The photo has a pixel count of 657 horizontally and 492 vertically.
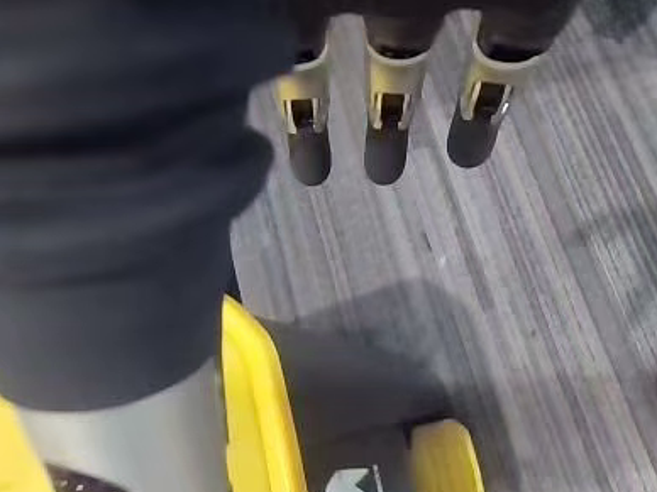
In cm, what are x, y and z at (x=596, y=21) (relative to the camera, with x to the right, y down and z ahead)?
(31.1, -25.9, 62.5)

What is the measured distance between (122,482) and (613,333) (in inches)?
22.17

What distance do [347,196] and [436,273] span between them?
18.4 cm

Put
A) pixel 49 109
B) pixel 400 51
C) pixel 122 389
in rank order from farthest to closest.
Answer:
pixel 400 51 > pixel 122 389 > pixel 49 109

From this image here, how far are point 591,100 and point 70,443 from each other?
0.66 m

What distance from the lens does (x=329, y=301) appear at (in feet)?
2.33

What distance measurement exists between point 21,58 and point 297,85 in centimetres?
9.9

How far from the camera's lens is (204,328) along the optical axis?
6.8 cm

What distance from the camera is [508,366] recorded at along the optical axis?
1.845ft

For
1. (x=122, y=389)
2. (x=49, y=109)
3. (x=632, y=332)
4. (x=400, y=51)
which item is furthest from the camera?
(x=632, y=332)

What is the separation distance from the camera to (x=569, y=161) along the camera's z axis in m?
0.59

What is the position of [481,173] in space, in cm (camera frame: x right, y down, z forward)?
(18.8, -8.9, 64.2)

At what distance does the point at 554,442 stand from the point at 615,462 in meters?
0.06

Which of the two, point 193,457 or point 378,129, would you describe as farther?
point 378,129

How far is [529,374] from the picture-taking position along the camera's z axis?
0.55 m

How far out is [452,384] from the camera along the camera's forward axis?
0.59 meters

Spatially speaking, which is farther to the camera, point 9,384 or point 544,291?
point 544,291

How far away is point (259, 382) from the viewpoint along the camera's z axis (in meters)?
0.24

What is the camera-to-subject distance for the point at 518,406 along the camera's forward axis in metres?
0.55

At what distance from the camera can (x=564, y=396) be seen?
528 millimetres

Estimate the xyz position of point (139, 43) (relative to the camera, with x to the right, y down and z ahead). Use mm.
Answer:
(-15, -16, 43)

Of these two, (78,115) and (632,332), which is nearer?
(78,115)

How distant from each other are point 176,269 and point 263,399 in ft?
0.63
